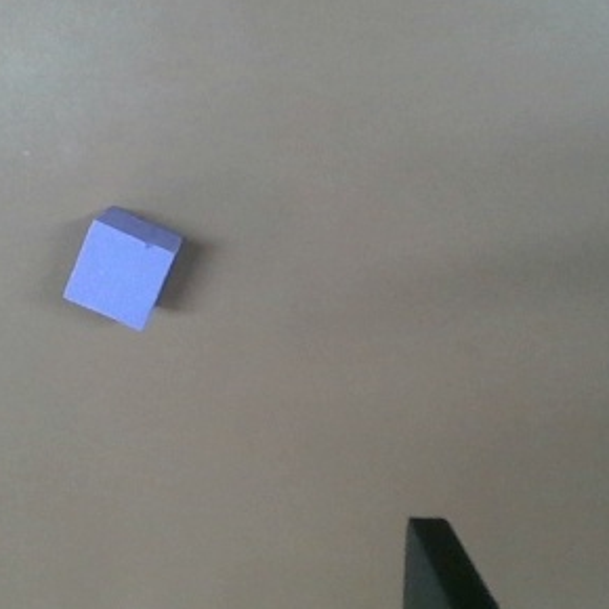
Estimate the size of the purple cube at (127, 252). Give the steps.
True size ≈ 7.0 cm
Edges: (102, 313), (142, 220)
Size in the image = sqrt((142 - 102)^2 + (313 - 220)^2) = 101 px
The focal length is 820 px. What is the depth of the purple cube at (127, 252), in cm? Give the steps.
Distance from the camera = focal length * true size / size in the image = 820 * 7.0 / 101 = 56.8 cm
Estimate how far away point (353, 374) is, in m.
0.611
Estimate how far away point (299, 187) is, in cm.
58.6
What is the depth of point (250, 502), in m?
0.639
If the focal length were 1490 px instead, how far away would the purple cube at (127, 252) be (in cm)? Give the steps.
Distance from the camera = focal length * true size / size in the image = 1490 * 7.0 / 101 = 103.3 cm
